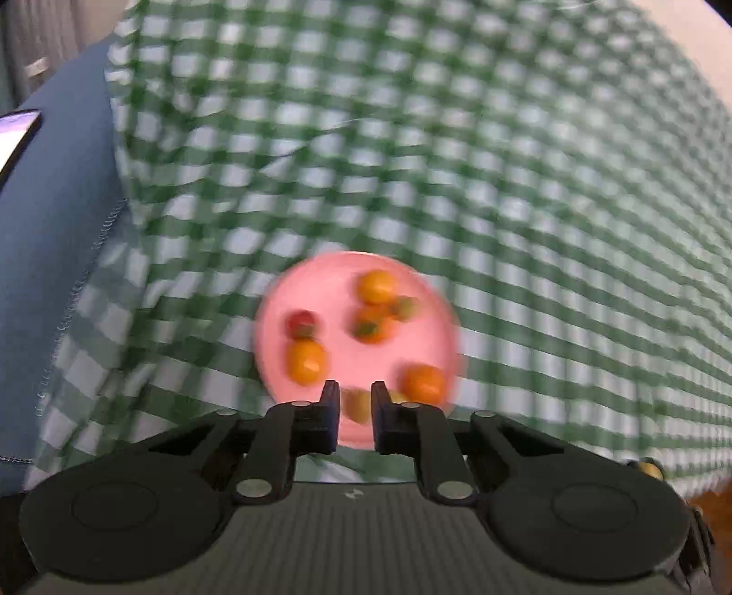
[request] Of point (95, 118) and point (305, 219), which lies nearer to the camera?
[reply] Point (95, 118).
[request] I'd like the distance from the camera to point (395, 124). Give it in cm.
[reply] 47.3 centimetres.
[request] Depth-wise, which is further back, point (618, 356) or point (229, 316)?
[reply] Point (618, 356).
[request] Tell me the distance between the camera and the round pink plastic plate located at (320, 284). Give it in cm.
[reply] 34.5 centimetres.
[request] Tell me the distance between the camera and point (89, 299). Give it in cm.
[reply] 24.7 centimetres.
[request] What's the camera depth reading for point (395, 459), in cm?
[reply] 29.3 centimetres.
[request] Judging from the image, how far is point (95, 118) from the round pink plastic plate located at (320, 284), in cm?
[reply] 30.1 centimetres.
